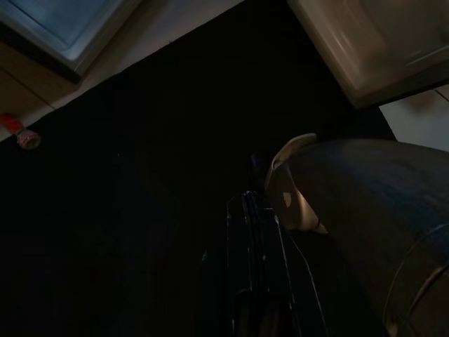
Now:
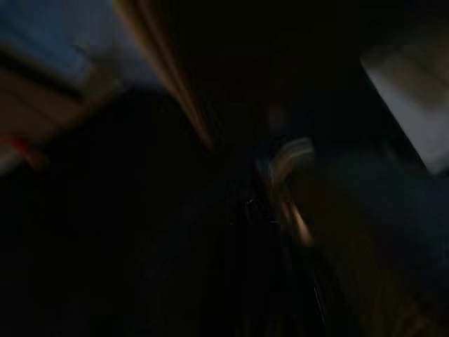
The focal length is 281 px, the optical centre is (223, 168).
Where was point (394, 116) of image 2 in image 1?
[387, 125]
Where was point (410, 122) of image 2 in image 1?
[402, 132]
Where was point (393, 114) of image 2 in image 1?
[386, 123]
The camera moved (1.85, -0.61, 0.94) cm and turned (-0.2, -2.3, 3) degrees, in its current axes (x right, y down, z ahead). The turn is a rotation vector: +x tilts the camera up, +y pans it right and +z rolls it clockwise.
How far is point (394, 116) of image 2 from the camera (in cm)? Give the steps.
Match in image 1: (387, 125)
Lens distortion: small
With the camera's turn undone = (387, 125) rotated by (0.2, 2.3, -3) degrees = (400, 114)
Parallax in x = 400 - 394 = 6 px, too small to triangulate
Depth by eye: about 62.4 cm
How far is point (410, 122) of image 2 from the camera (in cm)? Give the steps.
Match in image 1: (402, 132)
Lens distortion: small
With the camera's turn undone = (402, 132) rotated by (0.2, 2.3, -3) degrees = (416, 120)
Parallax in x = 416 - 410 = 6 px, too small to triangulate
Depth by eye: about 62.5 cm
